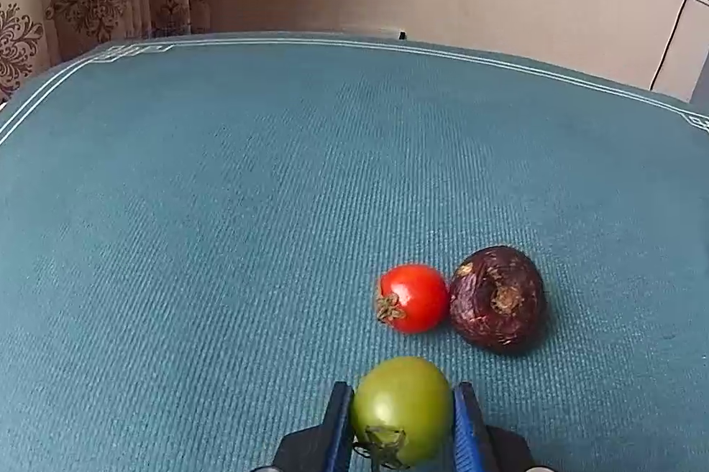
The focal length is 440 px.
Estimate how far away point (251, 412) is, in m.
0.14
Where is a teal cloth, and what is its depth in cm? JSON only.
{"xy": [130, 290], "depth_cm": 16.5}
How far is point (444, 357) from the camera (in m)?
0.17
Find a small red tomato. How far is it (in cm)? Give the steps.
Position in the image: (410, 293)
Edges: (375, 298), (448, 298)
Size in the image = 448 - 375 = 73 px
True size: about 2.7 cm
Distance from the camera = focal length * true size / size in the image = 440 * 2.7 / 73 = 16.3 cm
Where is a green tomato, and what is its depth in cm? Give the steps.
Position in the image: (402, 404)
Edges: (377, 366), (424, 459)
Size in the image = sqrt((424 - 377)^2 + (459 - 366)^2) = 104 px
True size: about 2.8 cm
Distance from the camera = focal length * true size / size in the image = 440 * 2.8 / 104 = 11.8 cm
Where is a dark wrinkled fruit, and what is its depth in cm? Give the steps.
Position in the image: (497, 306)
Edges: (497, 246), (497, 351)
Size in the image = 351 - 246 = 105 px
True size: about 4.0 cm
Distance from the camera = focal length * true size / size in the image = 440 * 4.0 / 105 = 16.8 cm
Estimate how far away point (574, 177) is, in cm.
27.3
